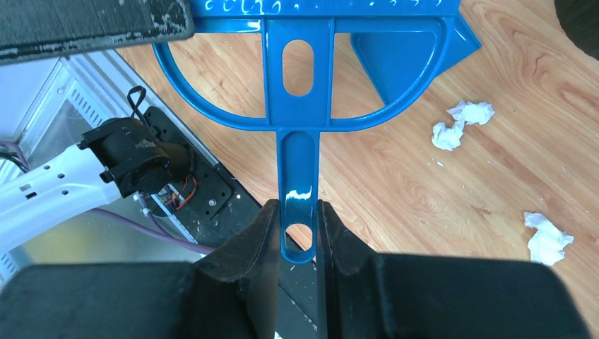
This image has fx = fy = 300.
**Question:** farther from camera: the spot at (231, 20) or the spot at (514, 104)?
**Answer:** the spot at (514, 104)

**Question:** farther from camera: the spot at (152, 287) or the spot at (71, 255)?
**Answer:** the spot at (71, 255)

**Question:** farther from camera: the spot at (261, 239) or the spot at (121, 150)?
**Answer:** the spot at (121, 150)

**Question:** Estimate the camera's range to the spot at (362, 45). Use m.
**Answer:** ~0.387 m

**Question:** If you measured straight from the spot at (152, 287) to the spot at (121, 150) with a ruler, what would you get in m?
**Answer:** ~0.360 m

